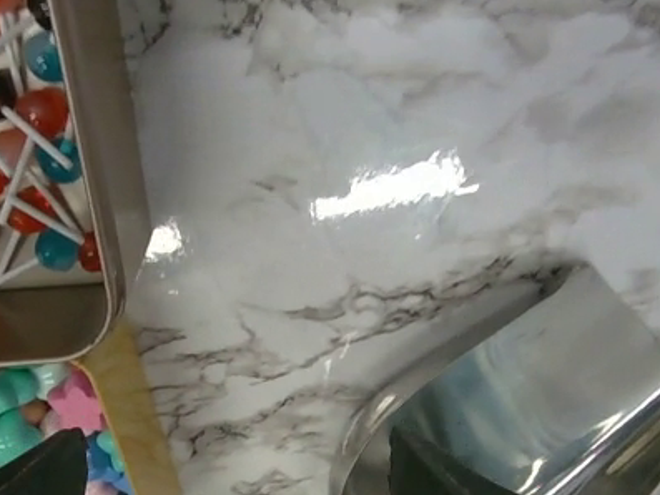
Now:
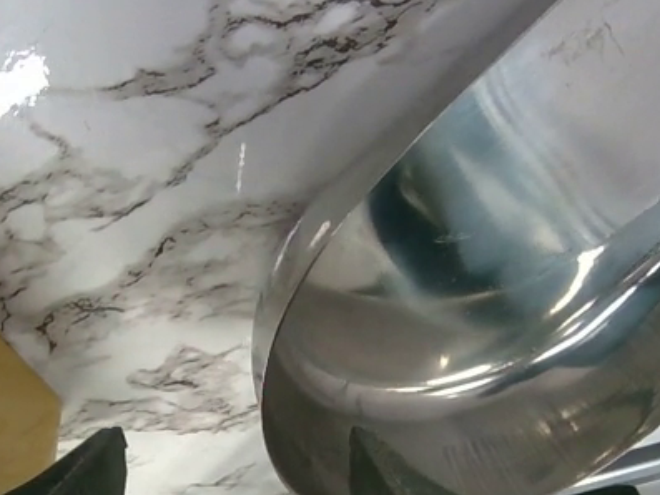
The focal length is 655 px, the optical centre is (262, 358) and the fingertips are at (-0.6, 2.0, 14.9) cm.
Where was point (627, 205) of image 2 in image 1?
[562, 427]
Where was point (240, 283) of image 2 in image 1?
[323, 433]
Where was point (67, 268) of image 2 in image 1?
[225, 403]
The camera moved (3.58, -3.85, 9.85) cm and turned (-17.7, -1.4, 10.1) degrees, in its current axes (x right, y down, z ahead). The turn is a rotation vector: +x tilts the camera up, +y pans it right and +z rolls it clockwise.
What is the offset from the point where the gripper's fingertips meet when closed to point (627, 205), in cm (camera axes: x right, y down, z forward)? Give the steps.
Match in image 1: (562, 427)
Lens distortion: small
Corrected for the turn = (562, 427) rotated by (17.7, 1.4, -10.1) degrees = (580, 165)
Shift in x = 580 - 627 = -47 px
Pixels from centre = 580 - 262 = 318 px
Depth = (focal length · move right - pixels from centre · move ahead) / shift = (655 · 3.58 - 318 · 9.85) / (-47) = (2344.9 - 3132.3) / (-47) = -787.4 / (-47) = 16.8 cm
Right of the camera ≈ 9.5 cm
Down from the camera ≈ -4.0 cm
From the fingertips = (right, down, depth) - fingertips = (9.5, -4.0, 16.8) - (-0.6, 2.0, 14.9) = (10.1, -6.0, 1.9) cm
If I closed now, would that point be between the fingertips? no
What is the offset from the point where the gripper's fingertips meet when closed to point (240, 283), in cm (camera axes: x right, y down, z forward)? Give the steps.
Match in image 1: (323, 433)
Lens distortion: small
Corrected for the turn = (323, 433) rotated by (17.7, 1.4, -10.1) degrees = (335, 216)
Shift in x = 335 - 240 = 95 px
Pixels from centre = 335 - 262 = 73 px
Depth = (focal length · move right - pixels from centre · move ahead) / shift = (655 · 3.58 - 73 · 9.85) / 95 = (2344.9 - 719.05) / 95 = 1625.85 / 95 = 17.1 cm
Right of the camera = (x - centre x) · depth / focal length = (240 - 262) · 17.1 / 655 = -0.6 cm
Down from the camera = (y - centre y) · depth / focal length = (283 - 358) · 17.1 / 655 = -2.0 cm
From the fingertips = (right, down, depth) - fingertips = (-0.6, -2.0, 17.1) - (-0.6, 2.0, 14.9) = (0.0, -4.0, 2.2) cm
If I closed now, would that point be between the fingertips? no
